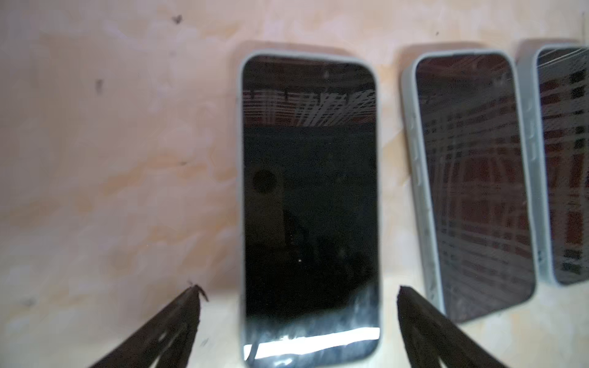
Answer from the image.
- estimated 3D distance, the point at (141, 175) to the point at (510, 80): 21.4cm
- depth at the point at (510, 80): 12.7cm
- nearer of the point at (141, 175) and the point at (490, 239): the point at (141, 175)
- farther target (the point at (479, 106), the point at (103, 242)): the point at (479, 106)
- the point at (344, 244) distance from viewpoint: 11.4cm
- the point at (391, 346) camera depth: 12.2cm
